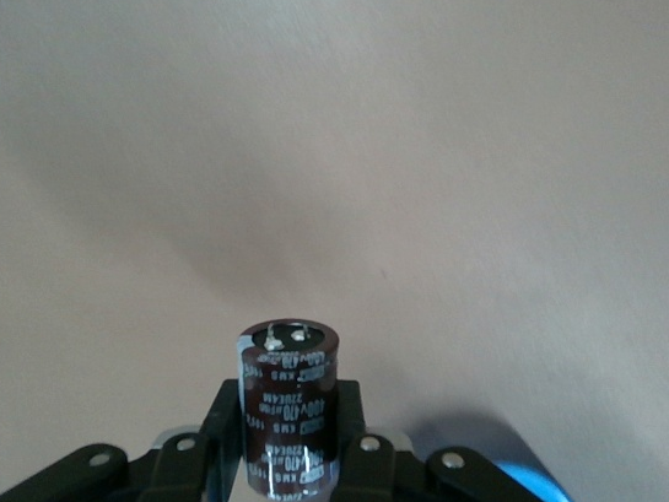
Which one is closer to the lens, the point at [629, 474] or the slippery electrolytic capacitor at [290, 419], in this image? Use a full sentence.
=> Of the slippery electrolytic capacitor at [290, 419] and the point at [629, 474], the one nearer the lens is the slippery electrolytic capacitor at [290, 419].
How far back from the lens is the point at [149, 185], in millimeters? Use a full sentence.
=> Along the camera's viewing axis, the point at [149, 185] is 238 mm out.
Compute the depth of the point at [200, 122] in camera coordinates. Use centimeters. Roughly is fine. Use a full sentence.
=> In camera coordinates, the point at [200, 122] has a depth of 23 cm.
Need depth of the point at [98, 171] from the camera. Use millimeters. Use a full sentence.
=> From the lens, the point at [98, 171] is about 239 mm away.
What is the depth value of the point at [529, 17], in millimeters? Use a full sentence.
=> From the lens, the point at [529, 17] is about 208 mm away.
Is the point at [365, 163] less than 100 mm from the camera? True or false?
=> false
